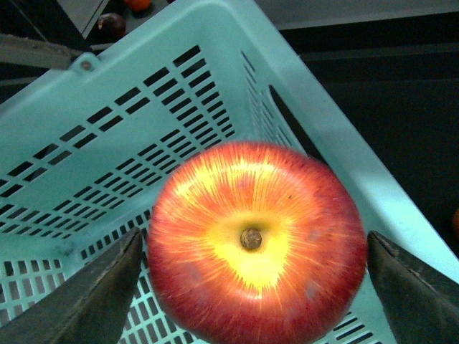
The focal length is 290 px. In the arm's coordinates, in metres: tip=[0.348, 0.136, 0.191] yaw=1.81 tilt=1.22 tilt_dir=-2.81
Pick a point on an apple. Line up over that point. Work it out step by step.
Apple: pixel (287, 207)
Where the gripper would land: (252, 239)
Gap right in the picture ≈ 0.013 m
Gap up in the picture ≈ -0.001 m
Picture right, in the arm's axes = (cos(yaw), sin(yaw)) = (cos(1.81), sin(1.81)) = (-0.237, 0.972)
Picture up, in the arm's axes = (-sin(yaw), cos(yaw)) = (-0.972, -0.237)
Move = gap right * picture right + gap up * picture up = 0.013 * (-0.237, 0.972) + (-0.001) * (-0.972, -0.237) = (-0.002, 0.013) m
New position = tip + move = (0.348, 0.136) + (-0.002, 0.013) = (0.346, 0.149) m
Length of the move = sqrt((-0.002)^2 + 0.013^2) = 0.013 m
Lined up before moving (within 0.02 m)? 0.013 < 0.02, so yes
